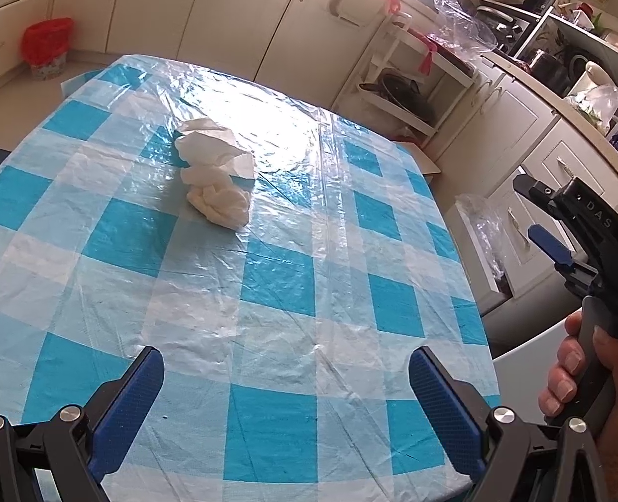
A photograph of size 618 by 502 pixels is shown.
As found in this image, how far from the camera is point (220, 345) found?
0.550ft

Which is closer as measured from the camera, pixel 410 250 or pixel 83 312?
pixel 83 312

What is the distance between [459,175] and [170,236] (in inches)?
40.80

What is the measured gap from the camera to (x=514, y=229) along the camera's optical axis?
721 mm

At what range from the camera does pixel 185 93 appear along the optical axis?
313 mm

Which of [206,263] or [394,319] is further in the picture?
[394,319]

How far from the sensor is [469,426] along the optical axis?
2.64 inches

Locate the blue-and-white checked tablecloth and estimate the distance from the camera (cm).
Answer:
(207, 298), 18.2 cm

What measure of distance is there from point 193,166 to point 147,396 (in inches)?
7.19

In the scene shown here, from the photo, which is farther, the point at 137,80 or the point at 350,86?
the point at 350,86

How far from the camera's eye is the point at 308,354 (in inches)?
7.49

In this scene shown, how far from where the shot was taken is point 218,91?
1.138ft

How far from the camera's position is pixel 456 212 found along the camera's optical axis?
0.842m

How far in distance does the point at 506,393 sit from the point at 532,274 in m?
0.325

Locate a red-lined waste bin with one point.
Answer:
(47, 47)

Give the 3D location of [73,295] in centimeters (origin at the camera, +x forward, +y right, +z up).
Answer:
(13.8, -13.5, -2.4)

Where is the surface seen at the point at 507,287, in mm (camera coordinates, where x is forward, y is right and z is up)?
(707, 544, -91)

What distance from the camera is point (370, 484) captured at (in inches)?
5.80

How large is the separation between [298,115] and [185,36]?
40.94 inches
